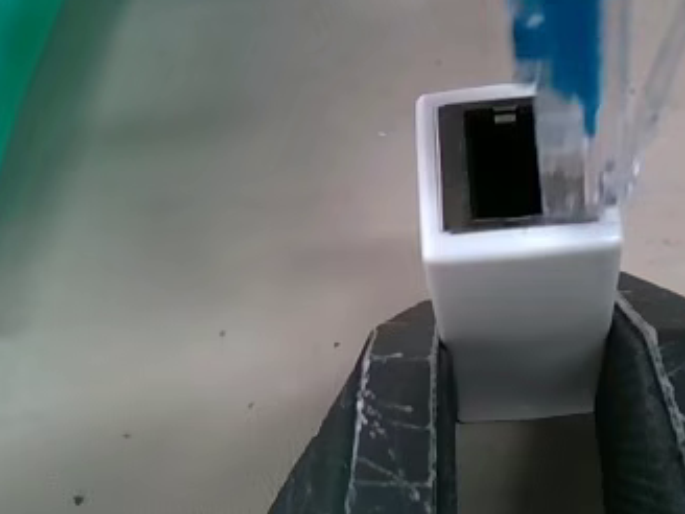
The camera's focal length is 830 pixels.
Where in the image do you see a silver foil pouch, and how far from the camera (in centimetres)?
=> No silver foil pouch in view
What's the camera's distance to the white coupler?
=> 7.7 cm
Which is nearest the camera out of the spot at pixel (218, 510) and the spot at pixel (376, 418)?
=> The spot at pixel (376, 418)
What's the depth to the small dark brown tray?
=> Can't see any small dark brown tray
